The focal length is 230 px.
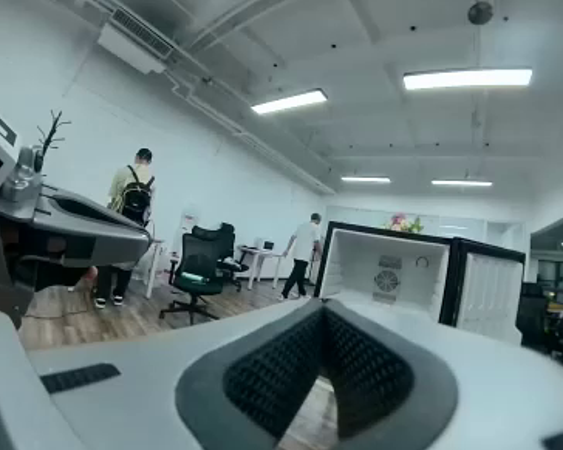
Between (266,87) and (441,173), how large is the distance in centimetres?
424.1

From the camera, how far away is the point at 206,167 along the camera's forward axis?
3929 millimetres

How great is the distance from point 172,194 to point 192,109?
4.682 ft

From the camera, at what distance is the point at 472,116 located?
102.30 inches

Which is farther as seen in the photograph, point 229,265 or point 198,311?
point 229,265

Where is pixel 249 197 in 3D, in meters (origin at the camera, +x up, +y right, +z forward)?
(0.549, -0.643, 4.697)

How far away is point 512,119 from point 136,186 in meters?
5.051

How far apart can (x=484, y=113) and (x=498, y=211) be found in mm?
2454

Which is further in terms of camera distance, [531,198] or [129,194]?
[531,198]

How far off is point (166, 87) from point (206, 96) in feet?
2.157

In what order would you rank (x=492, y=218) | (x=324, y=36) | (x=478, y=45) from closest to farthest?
(x=478, y=45), (x=324, y=36), (x=492, y=218)

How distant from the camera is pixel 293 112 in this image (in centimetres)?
432.8

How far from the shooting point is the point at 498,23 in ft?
3.769

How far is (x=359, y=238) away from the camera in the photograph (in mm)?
742

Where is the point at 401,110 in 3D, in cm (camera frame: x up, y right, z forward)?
(189.4, 196.7, 323.6)

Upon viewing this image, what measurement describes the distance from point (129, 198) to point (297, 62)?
2792 millimetres

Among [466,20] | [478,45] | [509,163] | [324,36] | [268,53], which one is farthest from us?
[509,163]

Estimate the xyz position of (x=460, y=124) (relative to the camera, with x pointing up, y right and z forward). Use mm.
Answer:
(1659, 3006, 2987)

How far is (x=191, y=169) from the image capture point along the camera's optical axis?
3712mm

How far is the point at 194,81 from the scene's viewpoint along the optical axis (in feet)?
9.843

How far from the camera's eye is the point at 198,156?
3790 millimetres

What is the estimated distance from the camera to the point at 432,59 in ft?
6.625

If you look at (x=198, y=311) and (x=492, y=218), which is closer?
(x=198, y=311)
